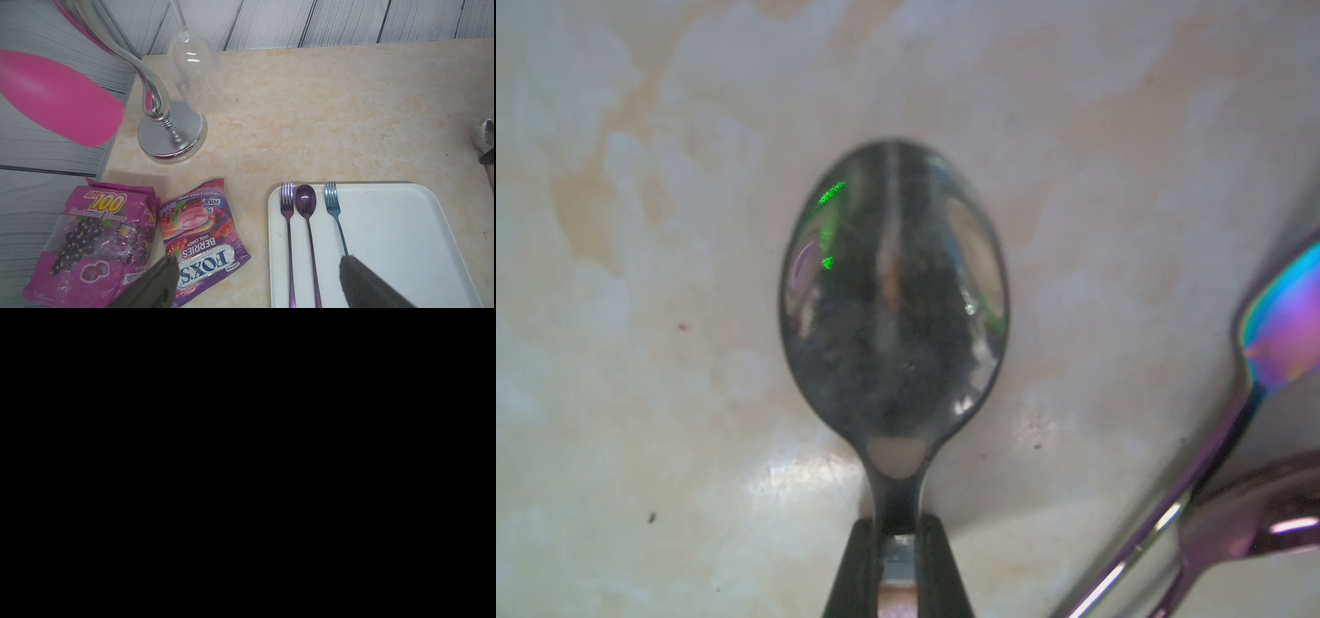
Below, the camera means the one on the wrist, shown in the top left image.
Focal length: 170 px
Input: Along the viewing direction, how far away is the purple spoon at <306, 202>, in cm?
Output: 30.3
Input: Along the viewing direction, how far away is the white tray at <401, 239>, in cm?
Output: 29.0
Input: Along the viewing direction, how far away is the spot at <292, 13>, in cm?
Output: 46.4
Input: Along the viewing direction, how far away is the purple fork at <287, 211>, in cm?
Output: 30.7
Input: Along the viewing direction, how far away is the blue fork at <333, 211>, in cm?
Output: 30.6
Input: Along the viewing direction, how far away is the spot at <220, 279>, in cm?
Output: 26.9
